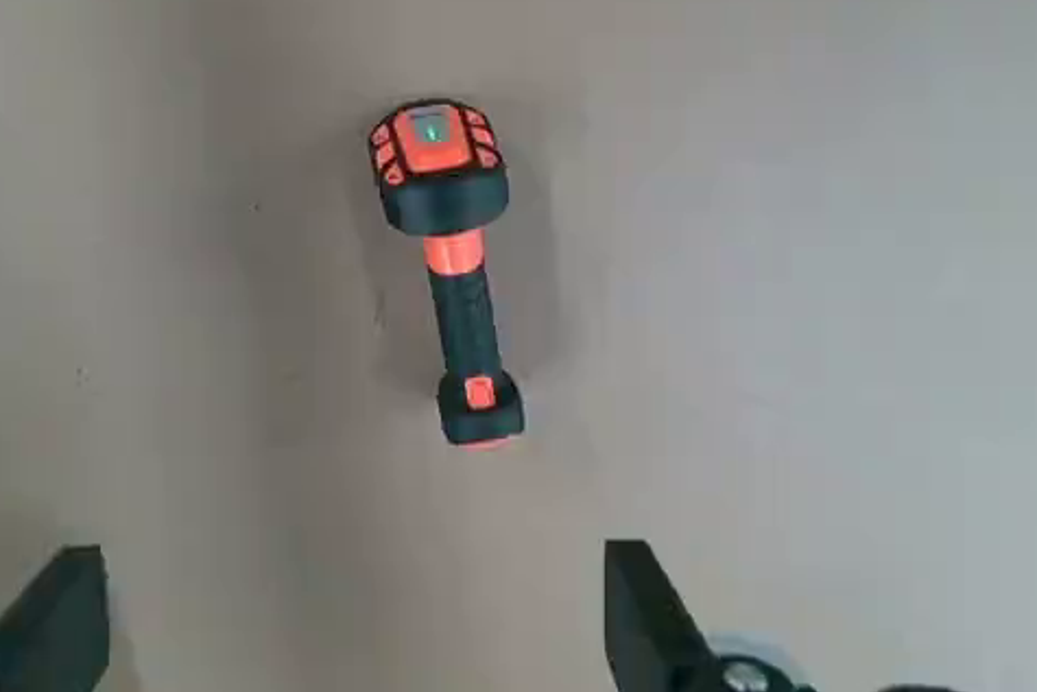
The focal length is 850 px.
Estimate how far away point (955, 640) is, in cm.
58.0
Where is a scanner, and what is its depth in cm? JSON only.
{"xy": [448, 258], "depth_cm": 45.5}
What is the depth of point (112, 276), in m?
0.525
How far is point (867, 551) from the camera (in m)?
0.568
